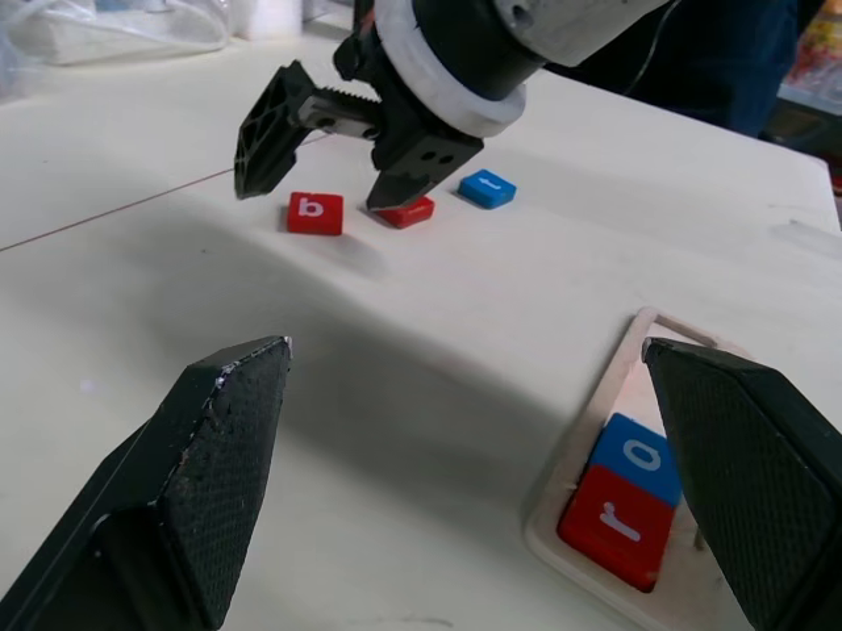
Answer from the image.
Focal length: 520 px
<question>how wide would u say the blue tile at (486, 191) is</question>
<answer>3.5 cm.</answer>
<question>How far does the blue tile at (486, 191) sit from the wooden tray at (620, 393)?</question>
<answer>17.6 cm.</answer>
<question>In this picture, how far from the camera is the wooden tray at (620, 393)?</question>
<answer>22.8 cm.</answer>
